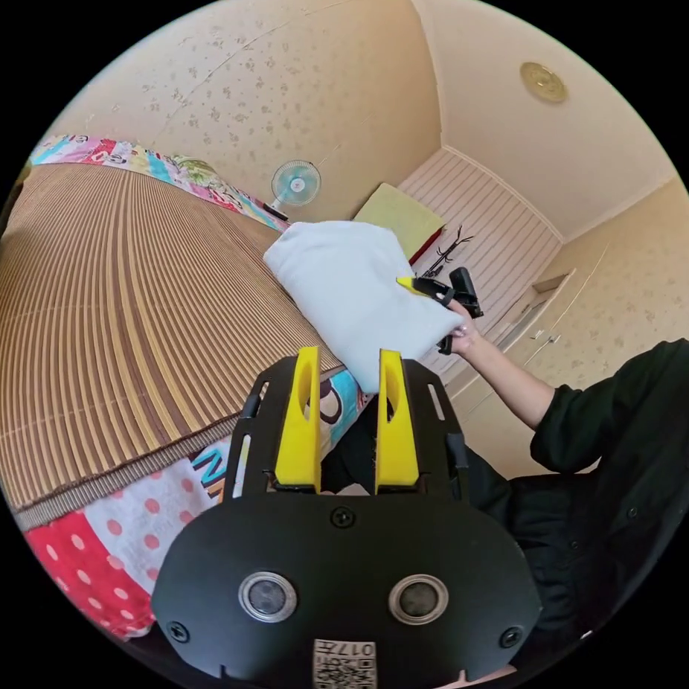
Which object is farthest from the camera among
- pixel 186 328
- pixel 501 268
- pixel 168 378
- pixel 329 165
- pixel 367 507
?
pixel 501 268

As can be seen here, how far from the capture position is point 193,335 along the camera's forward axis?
0.630 ft

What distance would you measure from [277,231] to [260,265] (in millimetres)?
651

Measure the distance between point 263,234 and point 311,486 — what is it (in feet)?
2.987

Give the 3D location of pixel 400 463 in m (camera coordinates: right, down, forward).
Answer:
(0.019, 0.041, 0.063)

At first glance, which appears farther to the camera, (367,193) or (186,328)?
(367,193)

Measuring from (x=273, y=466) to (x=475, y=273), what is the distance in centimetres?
295.8

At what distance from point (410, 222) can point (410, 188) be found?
720 millimetres

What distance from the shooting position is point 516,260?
2.066 meters

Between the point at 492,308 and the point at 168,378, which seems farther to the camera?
the point at 492,308

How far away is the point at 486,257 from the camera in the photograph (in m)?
2.207

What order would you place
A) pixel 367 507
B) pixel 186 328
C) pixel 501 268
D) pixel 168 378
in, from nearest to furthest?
pixel 367 507
pixel 168 378
pixel 186 328
pixel 501 268

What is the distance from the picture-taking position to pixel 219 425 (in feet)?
0.484

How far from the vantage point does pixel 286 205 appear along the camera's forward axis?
1.428m

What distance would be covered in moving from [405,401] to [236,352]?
8.09 inches

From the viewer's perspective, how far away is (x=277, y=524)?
0.041m

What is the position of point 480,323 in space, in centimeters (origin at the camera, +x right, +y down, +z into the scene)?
(175.5, -29.2, 237.2)

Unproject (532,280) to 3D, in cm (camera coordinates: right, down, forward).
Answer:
(248.2, -88.4, 202.8)

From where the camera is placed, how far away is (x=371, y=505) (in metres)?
0.046

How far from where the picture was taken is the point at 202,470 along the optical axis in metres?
0.113

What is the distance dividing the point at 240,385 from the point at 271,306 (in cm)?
20.3

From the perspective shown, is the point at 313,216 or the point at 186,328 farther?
the point at 313,216

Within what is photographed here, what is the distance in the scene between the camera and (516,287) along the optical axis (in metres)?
2.124
